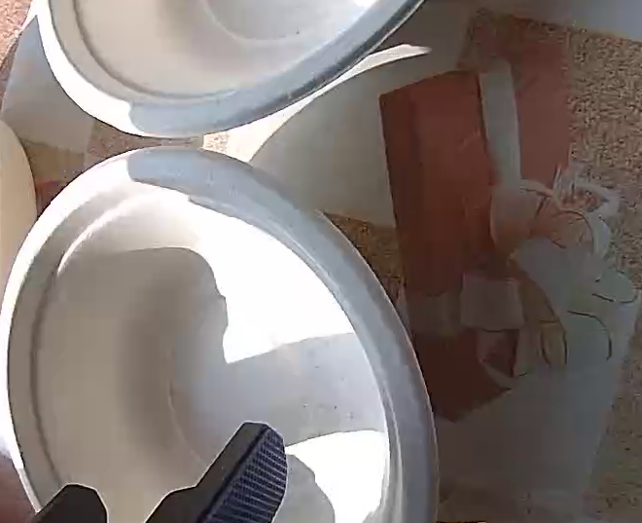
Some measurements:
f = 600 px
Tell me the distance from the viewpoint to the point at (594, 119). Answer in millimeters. ~129mm.
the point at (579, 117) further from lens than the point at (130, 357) No.
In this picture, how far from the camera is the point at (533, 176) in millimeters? ~135mm.
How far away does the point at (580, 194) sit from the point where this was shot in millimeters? ~132mm.
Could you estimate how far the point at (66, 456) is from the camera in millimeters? ~145mm.
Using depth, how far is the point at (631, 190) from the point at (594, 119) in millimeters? ~20mm.
